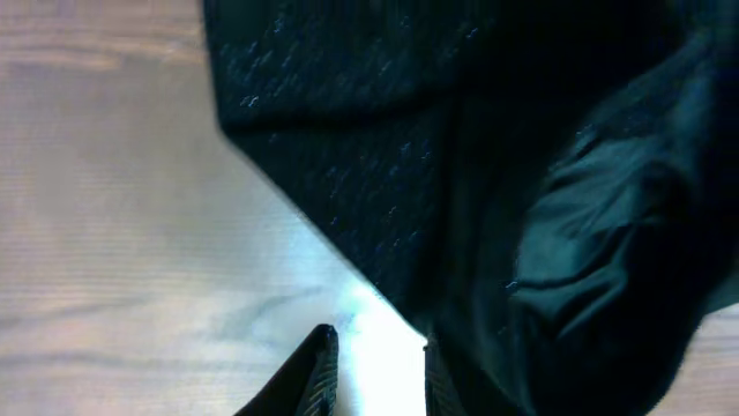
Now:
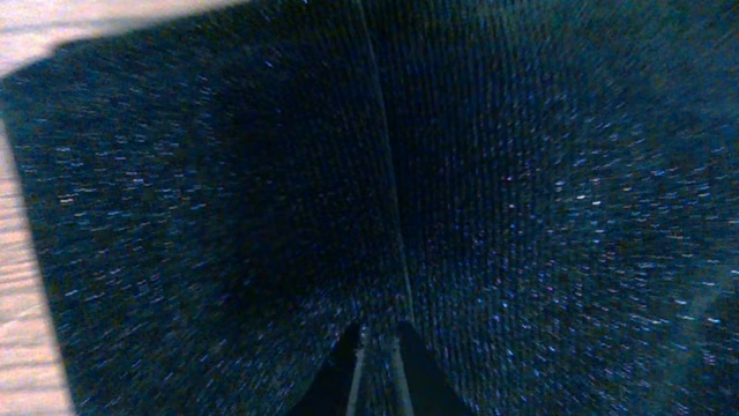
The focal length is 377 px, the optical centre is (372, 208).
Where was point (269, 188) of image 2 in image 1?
out of view
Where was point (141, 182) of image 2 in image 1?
out of view
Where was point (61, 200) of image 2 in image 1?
out of view
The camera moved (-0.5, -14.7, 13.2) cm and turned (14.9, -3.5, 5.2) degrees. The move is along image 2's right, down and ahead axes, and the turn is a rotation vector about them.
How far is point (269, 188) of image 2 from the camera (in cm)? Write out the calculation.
Same point in image 1: out of view, so can't triangulate
Estimated depth ≈ 14.0 cm
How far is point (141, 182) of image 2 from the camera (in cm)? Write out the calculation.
Same point in image 1: out of view, so can't triangulate
Estimated depth ≈ 14.2 cm
